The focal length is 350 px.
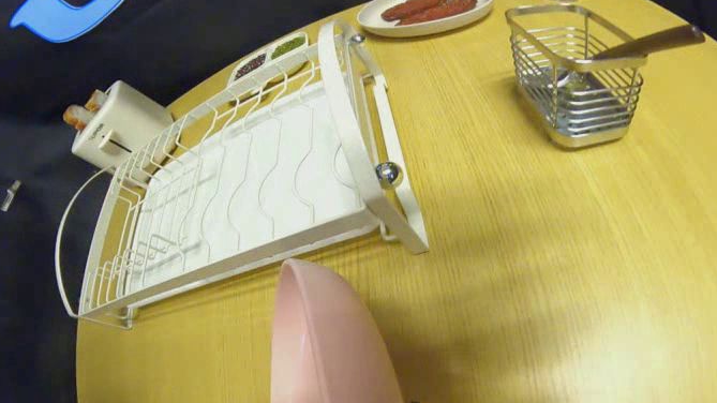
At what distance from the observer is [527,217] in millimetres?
227

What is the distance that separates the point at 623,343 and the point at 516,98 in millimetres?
256

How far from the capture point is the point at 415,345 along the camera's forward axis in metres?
0.21

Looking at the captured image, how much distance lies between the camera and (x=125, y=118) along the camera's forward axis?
1.436 ft

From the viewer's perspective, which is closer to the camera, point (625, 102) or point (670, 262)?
point (670, 262)

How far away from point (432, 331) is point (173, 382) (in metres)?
0.28

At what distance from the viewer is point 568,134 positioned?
22.3cm

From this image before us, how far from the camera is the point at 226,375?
0.855 ft

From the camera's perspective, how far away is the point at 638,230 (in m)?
0.18

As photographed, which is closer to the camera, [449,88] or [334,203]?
[334,203]

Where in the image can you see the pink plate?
[340, 386]

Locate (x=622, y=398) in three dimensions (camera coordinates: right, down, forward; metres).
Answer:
(0.155, 0.122, 0.129)

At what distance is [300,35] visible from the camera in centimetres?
54.1

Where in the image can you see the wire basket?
[576, 81]

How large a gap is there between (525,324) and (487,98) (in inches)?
9.45

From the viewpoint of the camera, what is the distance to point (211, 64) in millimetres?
677

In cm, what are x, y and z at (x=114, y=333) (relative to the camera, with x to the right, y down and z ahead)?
(-35.2, 18.6, 37.4)

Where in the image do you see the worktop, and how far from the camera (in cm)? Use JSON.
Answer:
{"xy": [602, 247], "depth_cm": 19.0}

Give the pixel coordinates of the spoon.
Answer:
(644, 43)

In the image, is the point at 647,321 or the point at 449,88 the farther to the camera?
the point at 449,88

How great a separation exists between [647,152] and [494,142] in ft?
0.43
